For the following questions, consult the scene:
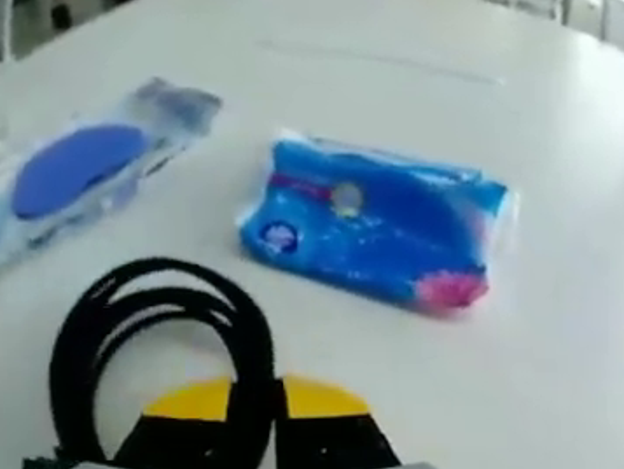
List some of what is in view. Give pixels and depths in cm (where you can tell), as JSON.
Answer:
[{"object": "blue tissue pack", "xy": [381, 219], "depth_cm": 19.6}, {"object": "black coiled cable", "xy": [158, 328]}, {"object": "blue-lidded pouch", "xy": [79, 174], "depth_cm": 21.2}]

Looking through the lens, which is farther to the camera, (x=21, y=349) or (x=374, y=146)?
(x=374, y=146)

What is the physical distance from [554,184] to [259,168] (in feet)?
0.736

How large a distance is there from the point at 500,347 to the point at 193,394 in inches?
5.51

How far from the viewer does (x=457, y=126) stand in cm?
28.4

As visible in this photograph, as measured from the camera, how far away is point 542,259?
192 millimetres

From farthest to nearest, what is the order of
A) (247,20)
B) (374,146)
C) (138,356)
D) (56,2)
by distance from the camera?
(56,2), (247,20), (374,146), (138,356)

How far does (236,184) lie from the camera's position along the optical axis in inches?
8.89

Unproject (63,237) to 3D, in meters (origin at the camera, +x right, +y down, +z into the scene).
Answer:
(-0.149, 0.003, 0.189)

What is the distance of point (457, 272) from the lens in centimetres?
17.3

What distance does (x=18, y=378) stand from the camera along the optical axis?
126 millimetres

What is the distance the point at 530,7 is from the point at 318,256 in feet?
10.533

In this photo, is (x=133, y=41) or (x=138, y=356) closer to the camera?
(x=138, y=356)

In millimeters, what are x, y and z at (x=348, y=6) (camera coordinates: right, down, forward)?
(80, -389, 555)

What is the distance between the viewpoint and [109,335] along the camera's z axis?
0.477 feet

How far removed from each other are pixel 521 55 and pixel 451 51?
0.143 m

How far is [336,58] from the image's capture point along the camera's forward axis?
372 millimetres

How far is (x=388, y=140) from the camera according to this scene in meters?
0.264
